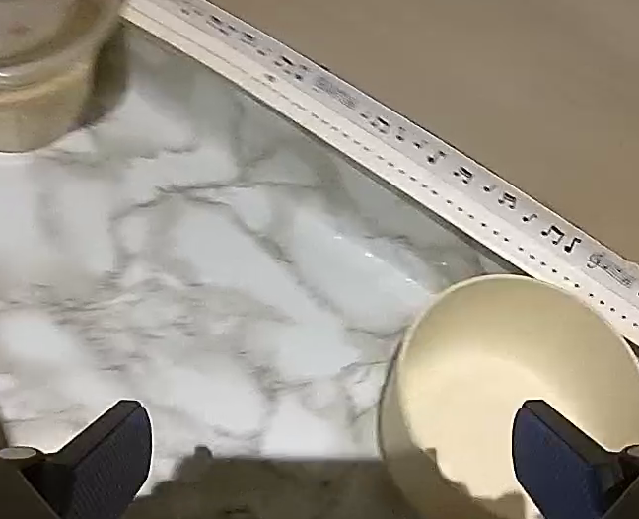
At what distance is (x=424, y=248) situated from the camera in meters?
0.350

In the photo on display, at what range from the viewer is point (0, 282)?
1.033 ft

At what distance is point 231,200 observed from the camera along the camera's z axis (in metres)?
0.363

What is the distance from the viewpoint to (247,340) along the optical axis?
311 mm

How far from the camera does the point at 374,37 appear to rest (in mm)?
318

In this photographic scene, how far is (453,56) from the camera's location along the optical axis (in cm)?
30.0

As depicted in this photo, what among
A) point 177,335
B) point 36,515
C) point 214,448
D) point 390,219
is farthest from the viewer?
point 390,219

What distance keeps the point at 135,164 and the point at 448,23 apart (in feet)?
0.574

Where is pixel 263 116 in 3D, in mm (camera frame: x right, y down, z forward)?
(-28, -70, 364)

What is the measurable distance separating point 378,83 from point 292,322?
0.374ft

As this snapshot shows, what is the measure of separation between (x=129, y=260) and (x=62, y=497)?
24.0 centimetres

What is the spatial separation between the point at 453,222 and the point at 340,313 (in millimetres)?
64

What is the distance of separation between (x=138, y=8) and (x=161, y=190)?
102mm

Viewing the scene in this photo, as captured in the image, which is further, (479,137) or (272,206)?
(272,206)

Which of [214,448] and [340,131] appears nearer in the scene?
[214,448]

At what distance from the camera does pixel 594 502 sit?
10.4cm

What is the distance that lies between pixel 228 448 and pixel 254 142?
6.52 inches

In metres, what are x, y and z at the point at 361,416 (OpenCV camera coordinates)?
(0.017, 0.063, 0.294)

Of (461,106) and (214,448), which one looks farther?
(461,106)

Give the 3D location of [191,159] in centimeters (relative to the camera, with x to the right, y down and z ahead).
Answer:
(-6.6, -5.1, 37.9)

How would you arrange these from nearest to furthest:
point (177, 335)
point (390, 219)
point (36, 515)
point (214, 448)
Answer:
1. point (36, 515)
2. point (214, 448)
3. point (177, 335)
4. point (390, 219)

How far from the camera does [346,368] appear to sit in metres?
0.307

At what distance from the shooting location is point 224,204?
1.182 ft
